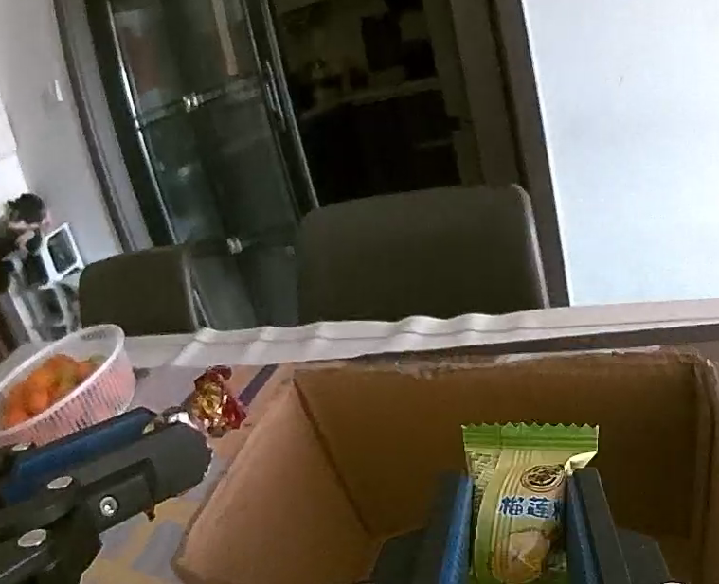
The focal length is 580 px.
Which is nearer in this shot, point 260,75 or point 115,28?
point 260,75

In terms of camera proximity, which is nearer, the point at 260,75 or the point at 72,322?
the point at 260,75

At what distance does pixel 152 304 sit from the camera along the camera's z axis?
97.1cm

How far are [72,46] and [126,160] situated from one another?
1.570 feet

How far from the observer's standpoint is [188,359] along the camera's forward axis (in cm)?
80.0

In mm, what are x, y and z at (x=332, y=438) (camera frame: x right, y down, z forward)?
(-18, 89, 353)

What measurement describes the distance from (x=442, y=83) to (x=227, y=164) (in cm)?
73.7

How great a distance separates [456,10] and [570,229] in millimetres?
655

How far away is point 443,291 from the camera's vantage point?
2.553 feet

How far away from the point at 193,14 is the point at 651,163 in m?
1.408

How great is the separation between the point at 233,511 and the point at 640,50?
3.955ft

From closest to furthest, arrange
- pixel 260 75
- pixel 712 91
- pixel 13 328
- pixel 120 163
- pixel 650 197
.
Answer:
1. pixel 712 91
2. pixel 650 197
3. pixel 260 75
4. pixel 120 163
5. pixel 13 328

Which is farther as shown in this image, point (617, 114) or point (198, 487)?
point (617, 114)

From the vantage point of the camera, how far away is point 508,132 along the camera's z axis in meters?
1.436

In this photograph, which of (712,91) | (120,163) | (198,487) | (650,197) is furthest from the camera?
(120,163)

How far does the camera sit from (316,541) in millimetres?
333

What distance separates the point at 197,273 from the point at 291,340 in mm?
1476

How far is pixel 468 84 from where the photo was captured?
4.904 feet

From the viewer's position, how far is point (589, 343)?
54.1cm

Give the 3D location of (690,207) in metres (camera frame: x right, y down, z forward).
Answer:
(0.743, -0.206, 1.174)

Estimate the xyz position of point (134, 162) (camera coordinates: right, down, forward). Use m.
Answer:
(-0.839, -0.464, 1.985)

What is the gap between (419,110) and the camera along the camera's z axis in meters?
1.695

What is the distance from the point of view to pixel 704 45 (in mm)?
1002
